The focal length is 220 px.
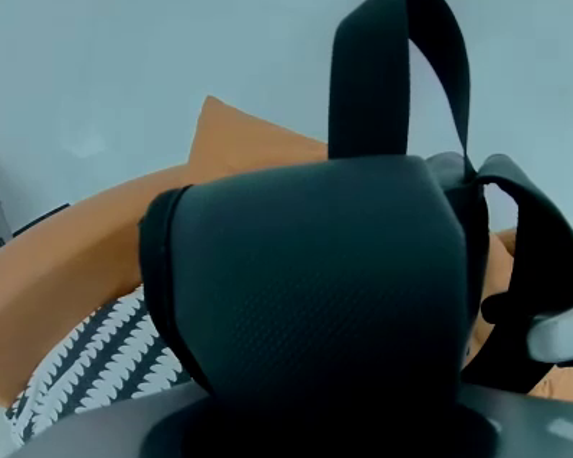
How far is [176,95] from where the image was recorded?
1.919ft

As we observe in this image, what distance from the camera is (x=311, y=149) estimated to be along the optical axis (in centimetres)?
35.8

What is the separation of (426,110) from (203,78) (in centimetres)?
55.0

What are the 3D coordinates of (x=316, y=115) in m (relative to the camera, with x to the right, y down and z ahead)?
(0.060, -0.259, 0.477)

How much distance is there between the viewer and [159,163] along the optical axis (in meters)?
0.71

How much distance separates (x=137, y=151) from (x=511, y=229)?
3.701ft

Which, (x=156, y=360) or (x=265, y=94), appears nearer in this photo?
(x=156, y=360)

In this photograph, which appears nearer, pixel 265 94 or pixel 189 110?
pixel 265 94

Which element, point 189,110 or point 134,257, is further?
point 189,110

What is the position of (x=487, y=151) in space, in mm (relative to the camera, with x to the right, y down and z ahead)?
(421, -190, 348)

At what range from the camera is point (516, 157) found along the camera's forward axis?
316mm

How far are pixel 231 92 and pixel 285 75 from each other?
0.15 meters

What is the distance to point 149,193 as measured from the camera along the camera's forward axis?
0.41m

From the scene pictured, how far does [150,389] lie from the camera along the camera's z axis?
262 millimetres

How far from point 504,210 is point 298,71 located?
577 millimetres

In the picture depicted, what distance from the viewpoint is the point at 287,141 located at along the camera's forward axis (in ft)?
1.20

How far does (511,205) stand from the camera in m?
0.35

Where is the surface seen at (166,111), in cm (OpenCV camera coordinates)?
(-37.0, -36.2, 61.8)

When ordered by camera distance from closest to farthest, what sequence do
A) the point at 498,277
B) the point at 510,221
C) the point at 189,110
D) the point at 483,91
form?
the point at 498,277 < the point at 483,91 < the point at 510,221 < the point at 189,110

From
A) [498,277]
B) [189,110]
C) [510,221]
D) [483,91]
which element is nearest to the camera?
[498,277]

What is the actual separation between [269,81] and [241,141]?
9.22 inches

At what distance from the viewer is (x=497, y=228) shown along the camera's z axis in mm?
384

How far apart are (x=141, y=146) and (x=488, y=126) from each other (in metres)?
0.99
